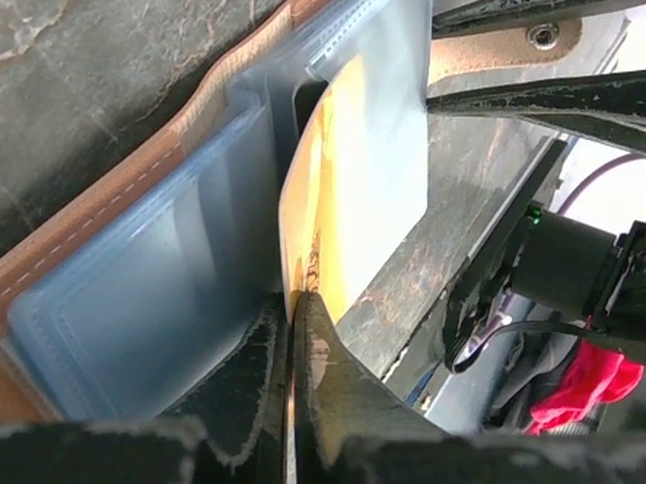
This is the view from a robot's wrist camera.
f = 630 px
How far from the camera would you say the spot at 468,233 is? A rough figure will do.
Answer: about 36 centimetres
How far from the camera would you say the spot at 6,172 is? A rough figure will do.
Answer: about 9 centimetres
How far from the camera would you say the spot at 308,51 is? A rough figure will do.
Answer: about 13 centimetres
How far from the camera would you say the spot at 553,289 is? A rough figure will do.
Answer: about 42 centimetres
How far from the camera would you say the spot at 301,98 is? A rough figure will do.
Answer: about 13 centimetres
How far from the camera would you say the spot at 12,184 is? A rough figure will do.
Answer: about 9 centimetres
